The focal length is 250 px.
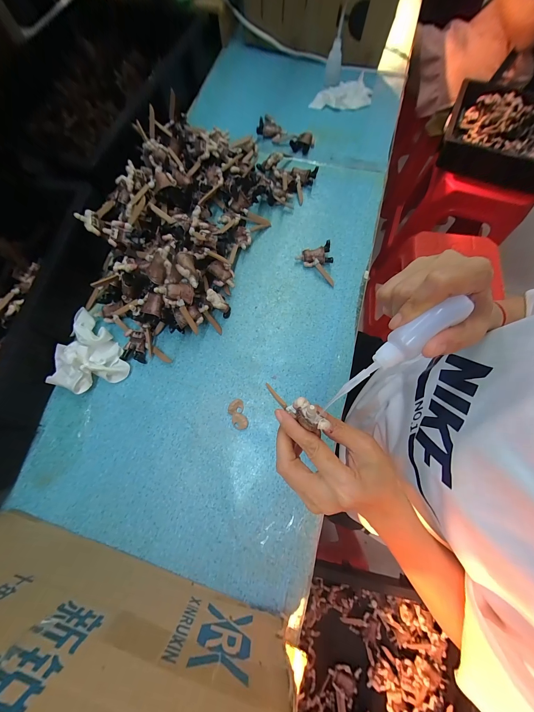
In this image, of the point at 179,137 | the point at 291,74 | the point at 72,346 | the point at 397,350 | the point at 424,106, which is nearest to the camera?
the point at 397,350

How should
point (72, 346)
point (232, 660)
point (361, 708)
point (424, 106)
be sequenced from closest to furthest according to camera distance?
point (232, 660), point (72, 346), point (361, 708), point (424, 106)

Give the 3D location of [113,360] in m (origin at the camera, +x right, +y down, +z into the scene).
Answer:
(-0.227, 0.007, 0.371)

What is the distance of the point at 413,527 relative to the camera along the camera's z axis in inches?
9.16

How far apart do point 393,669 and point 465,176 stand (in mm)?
1255

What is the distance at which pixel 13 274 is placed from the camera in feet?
1.329

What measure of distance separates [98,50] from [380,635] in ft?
4.339

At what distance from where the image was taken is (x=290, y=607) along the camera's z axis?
0.966 feet

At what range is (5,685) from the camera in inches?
5.86

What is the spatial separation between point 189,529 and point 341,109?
0.816 metres

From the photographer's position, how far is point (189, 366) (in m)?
0.379

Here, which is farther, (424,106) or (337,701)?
(424,106)

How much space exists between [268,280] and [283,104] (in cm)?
63.0

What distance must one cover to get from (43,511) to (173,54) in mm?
820

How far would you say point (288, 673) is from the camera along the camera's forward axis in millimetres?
207

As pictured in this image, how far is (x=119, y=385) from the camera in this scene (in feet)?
1.206

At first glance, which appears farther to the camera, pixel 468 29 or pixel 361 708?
pixel 468 29

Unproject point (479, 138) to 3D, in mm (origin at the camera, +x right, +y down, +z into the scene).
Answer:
(637, -654, 752)

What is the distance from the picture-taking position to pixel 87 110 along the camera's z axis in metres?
0.479

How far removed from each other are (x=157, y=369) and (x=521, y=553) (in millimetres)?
409

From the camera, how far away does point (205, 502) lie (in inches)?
12.91

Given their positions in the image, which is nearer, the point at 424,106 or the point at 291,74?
the point at 291,74

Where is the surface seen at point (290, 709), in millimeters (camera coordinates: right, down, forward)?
(17, 251, 178)
